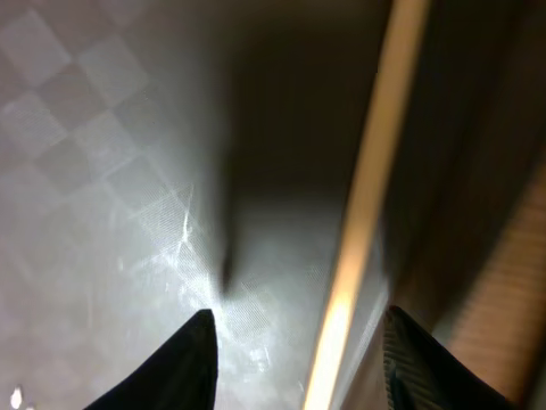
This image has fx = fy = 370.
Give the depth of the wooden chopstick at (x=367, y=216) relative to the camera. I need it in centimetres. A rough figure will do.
Maybe 10 cm.

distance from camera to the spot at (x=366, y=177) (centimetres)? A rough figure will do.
Looks like 9 cm.

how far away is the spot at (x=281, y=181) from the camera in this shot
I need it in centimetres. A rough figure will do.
About 9 cm.

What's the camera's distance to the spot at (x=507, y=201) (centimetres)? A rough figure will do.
It's roughly 10 cm from the lens.

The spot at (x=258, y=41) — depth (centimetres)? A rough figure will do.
Approximately 8 cm.

